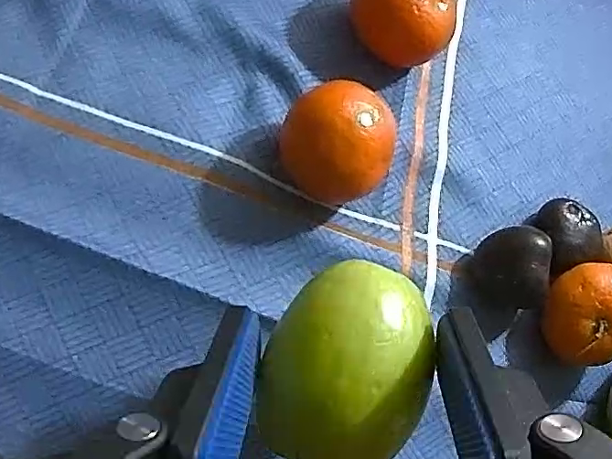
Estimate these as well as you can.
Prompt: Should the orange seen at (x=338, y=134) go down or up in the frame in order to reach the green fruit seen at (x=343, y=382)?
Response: down

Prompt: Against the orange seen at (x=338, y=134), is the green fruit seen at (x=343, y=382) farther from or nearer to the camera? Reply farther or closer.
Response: closer

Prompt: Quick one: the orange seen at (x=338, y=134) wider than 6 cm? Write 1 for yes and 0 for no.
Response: 0

